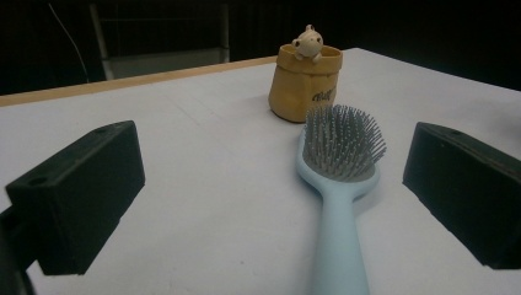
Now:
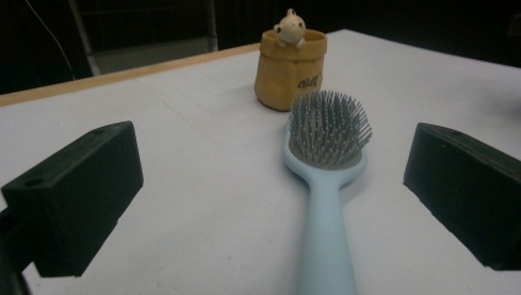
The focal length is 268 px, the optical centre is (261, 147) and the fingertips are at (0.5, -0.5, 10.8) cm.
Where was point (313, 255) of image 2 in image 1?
[328, 263]
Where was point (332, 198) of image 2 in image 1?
[345, 209]
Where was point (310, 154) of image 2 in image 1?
[324, 165]
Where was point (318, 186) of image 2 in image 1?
[332, 197]
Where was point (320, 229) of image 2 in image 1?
[334, 238]
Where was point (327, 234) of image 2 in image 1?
[342, 243]
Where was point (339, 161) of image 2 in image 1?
[353, 173]
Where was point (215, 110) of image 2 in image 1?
[229, 118]
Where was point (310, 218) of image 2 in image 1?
[324, 227]
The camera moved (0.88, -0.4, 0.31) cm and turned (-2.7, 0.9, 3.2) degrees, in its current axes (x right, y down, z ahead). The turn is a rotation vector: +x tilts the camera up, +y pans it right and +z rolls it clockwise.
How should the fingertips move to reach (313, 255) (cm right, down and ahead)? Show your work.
Match in image 1: (328, 263)
Lens distortion: small
Corrected for the turn = (328, 263) rotated by (2.7, -0.9, -3.2) degrees = (328, 244)
Shift in x = 328 - 313 = 15 px
Pixels from centre = 328 - 261 = 67 px
Depth = (focal length * move right - pixels from centre * move ahead) / shift = (268 * 0.88 - 67 * 0.31) / 15 = (235.84 - 20.77) / 15 = 215.07 / 15 = 14.3 cm
Right of the camera = (x - centre x) * depth / focal length = (313 - 261) * 14.3 / 268 = 2.8 cm
Down from the camera = (y - centre y) * depth / focal length = (255 - 147) * 14.3 / 268 = 5.8 cm
From the fingertips = (right, down, depth) - fingertips = (2.8, 5.8, 14.3) - (0.5, -0.5, 10.8) = (2.3, 6.3, 3.5) cm
Would closing now pinch that exact spot? no
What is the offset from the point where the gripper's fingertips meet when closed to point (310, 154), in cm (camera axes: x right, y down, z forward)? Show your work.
Match in image 1: (324, 165)
Lens distortion: small
Corrected for the turn = (324, 165) rotated by (2.7, -0.9, -3.2) degrees = (320, 149)
Shift in x = 320 - 310 = 10 px
Pixels from centre = 320 - 261 = 59 px
Depth = (focal length * move right - pixels from centre * move ahead) / shift = (268 * 0.88 - 59 * 0.31) / 10 = (235.84 - 18.29) / 10 = 217.55 / 10 = 21.8 cm
Right of the camera = (x - centre x) * depth / focal length = (310 - 261) * 21.8 / 268 = 4.0 cm
Down from the camera = (y - centre y) * depth / focal length = (154 - 147) * 21.8 / 268 = 0.6 cm
From the fingertips = (right, down, depth) - fingertips = (4.0, 0.6, 21.8) - (0.5, -0.5, 10.8) = (3.5, 1.1, 11.0) cm
Would closing now pinch that exact spot? no
